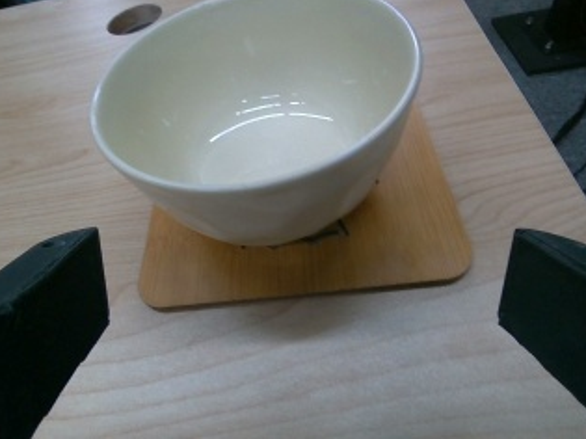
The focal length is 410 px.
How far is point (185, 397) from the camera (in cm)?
15.0
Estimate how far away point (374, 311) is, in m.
0.155
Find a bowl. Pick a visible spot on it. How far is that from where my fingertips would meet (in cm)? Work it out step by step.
Where the fingertips would meet: at (300, 239), depth ≈ 11.2 cm
Bowl: at (252, 103), depth ≈ 20.7 cm
Ahead = object depth − fingertip depth = 20.7 − 11.2 = 9.5 cm
Right of the fingertips ≈ -1.7 cm
Down from the fingertips ≈ -6.4 cm
Distance = √(ahead² + right² + down²) = √(9.5² + (-1.7)² + (-6.4)²) = 11.6 cm
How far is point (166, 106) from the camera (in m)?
0.187
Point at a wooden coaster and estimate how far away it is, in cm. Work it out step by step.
Pixel: (397, 246)
Opposite edges: (149, 304), (449, 188)
Size in the image = √((449 − 149)² + (304 − 188)²) = 322 px
Real size ≈ 13.9 cm
Depth = focal length × real size / size in the image = 410 × 13.9 / 322 = 17.7 cm
